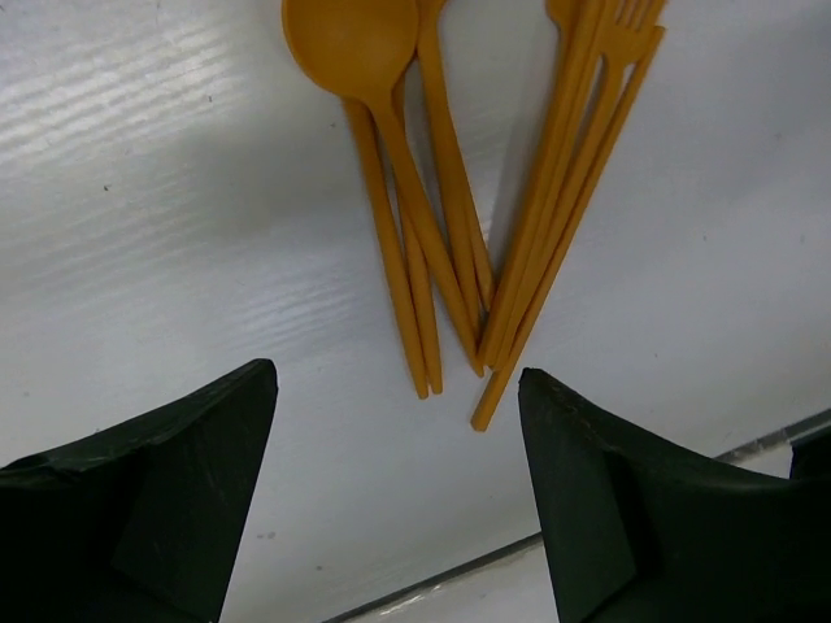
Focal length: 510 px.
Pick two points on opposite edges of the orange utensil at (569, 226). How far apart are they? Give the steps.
Actual span ≈ 18.7 cm
Opposite edges: (476, 430), (661, 27)
Span in pixels = sqrt((661 - 476)^2 + (430 - 27)^2) = 443 px
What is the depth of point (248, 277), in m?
0.195
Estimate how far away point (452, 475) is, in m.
0.269
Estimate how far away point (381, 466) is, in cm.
25.4
